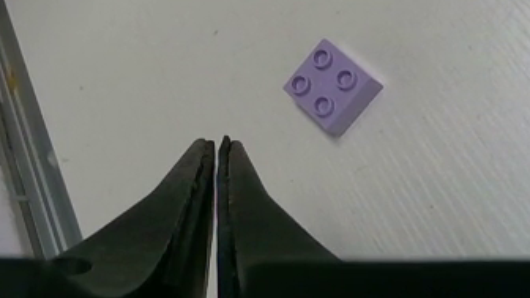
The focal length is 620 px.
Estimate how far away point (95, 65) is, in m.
0.388
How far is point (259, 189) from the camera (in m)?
0.109
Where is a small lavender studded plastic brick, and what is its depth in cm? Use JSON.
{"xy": [332, 89], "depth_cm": 28.4}
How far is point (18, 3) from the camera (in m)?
0.440
